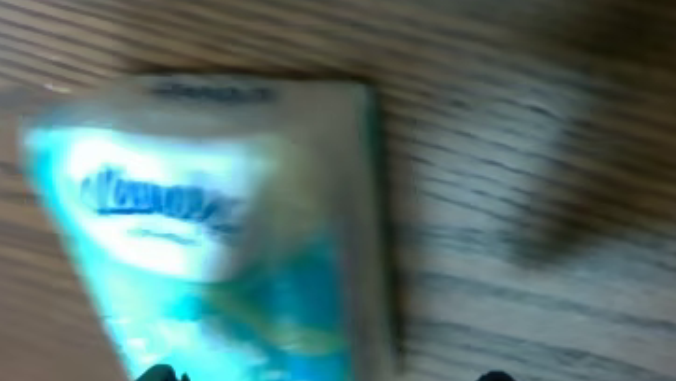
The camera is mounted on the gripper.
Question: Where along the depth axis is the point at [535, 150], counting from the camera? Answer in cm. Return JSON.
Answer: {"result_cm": 9.4}

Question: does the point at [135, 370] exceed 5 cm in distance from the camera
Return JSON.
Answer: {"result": true}

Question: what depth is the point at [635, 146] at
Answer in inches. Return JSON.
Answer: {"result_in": 3.5}

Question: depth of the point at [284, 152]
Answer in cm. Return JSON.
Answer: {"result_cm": 8.3}

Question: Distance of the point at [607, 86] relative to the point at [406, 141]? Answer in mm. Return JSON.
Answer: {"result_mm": 32}

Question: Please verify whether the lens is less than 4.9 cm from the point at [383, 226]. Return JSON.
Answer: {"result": false}

